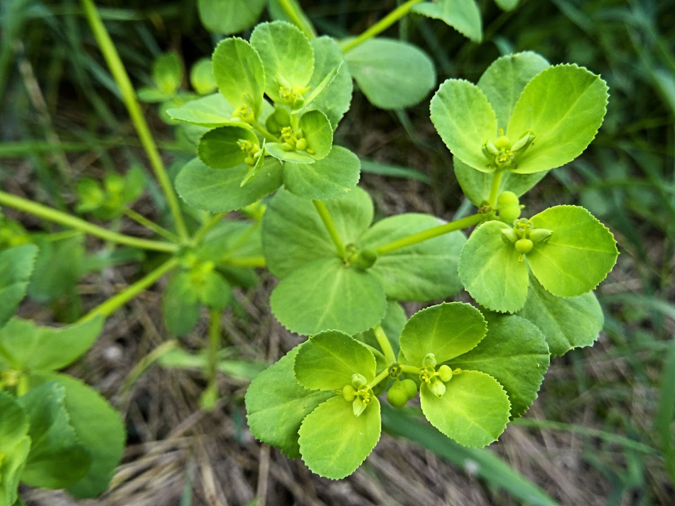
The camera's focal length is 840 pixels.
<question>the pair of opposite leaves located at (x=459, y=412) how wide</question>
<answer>1.4 centimetres</answer>
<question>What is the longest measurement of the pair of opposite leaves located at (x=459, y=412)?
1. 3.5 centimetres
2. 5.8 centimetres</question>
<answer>1. 3.5 centimetres</answer>
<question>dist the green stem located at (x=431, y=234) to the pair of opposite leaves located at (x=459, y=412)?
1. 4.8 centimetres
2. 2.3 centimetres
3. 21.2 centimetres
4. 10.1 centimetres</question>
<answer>2. 2.3 centimetres</answer>
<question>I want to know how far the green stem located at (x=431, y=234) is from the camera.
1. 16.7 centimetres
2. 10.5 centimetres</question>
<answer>2. 10.5 centimetres</answer>
